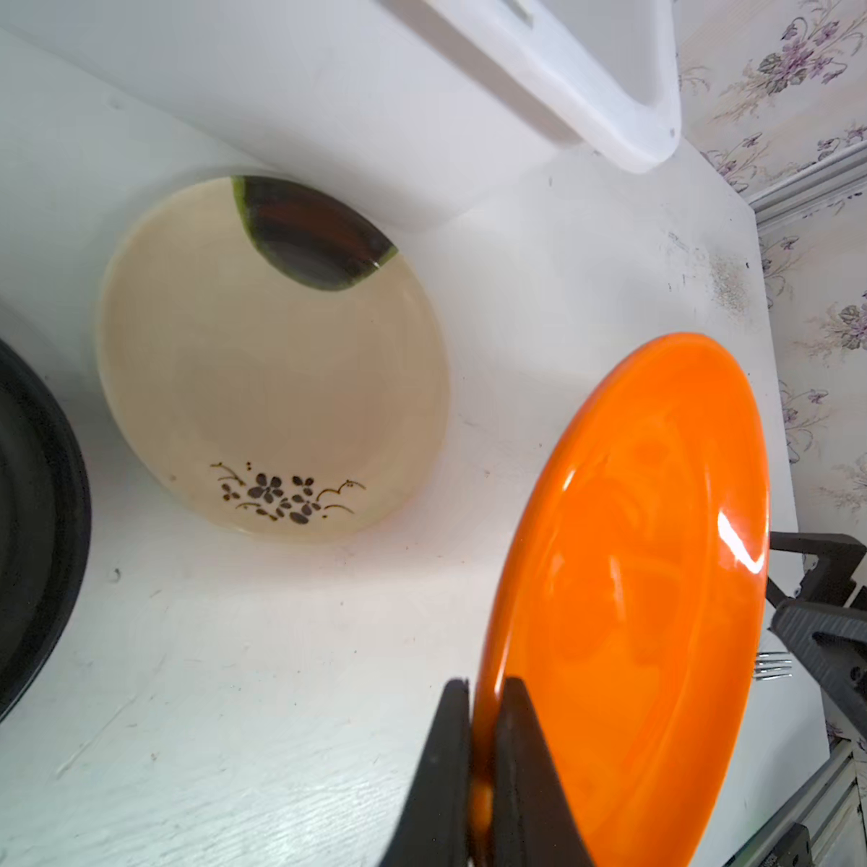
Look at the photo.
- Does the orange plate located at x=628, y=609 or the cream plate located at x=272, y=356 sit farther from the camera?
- The cream plate.
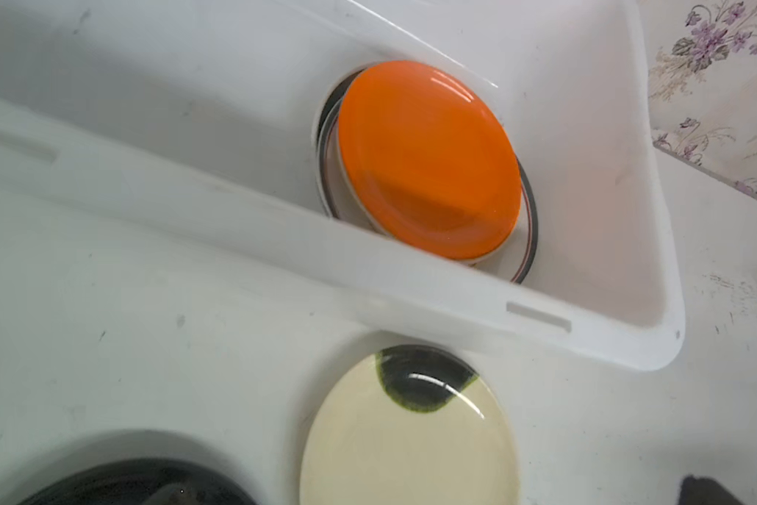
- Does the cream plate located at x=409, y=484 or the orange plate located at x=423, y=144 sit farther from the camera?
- The orange plate.
